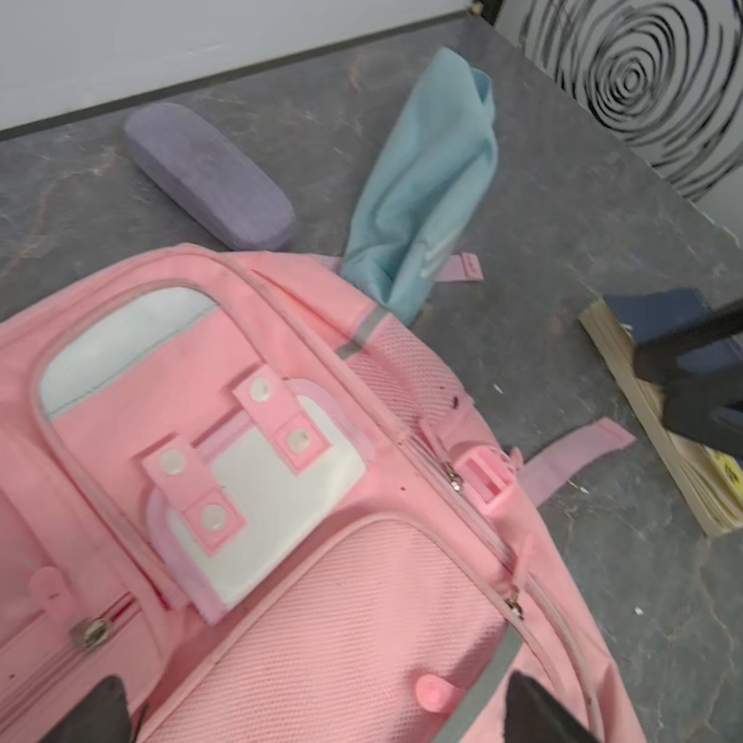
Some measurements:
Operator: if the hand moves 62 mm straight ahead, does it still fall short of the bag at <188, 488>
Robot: Yes.
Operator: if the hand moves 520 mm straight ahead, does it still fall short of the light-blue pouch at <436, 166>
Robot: No.
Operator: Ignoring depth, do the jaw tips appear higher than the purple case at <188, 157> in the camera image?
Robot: No.
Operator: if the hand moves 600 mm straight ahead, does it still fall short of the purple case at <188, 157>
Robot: No.
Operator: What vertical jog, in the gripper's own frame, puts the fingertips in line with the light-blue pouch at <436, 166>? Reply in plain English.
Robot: The up/down offset of the light-blue pouch at <436, 166> from the tool axis, in the gripper's frame, is 87 mm up.
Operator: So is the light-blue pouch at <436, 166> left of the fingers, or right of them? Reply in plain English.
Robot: Horizontally, the light-blue pouch at <436, 166> is offset from the gripper to the right.
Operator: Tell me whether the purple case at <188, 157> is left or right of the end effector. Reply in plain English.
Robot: From the hand's current position, the purple case at <188, 157> is to the left.
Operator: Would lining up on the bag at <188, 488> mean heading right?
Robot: No.
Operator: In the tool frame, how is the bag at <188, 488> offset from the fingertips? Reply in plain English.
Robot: The TCP reaches the bag at <188, 488> after a tool-frame translation of 63 mm left, 48 mm down and 141 mm forward.
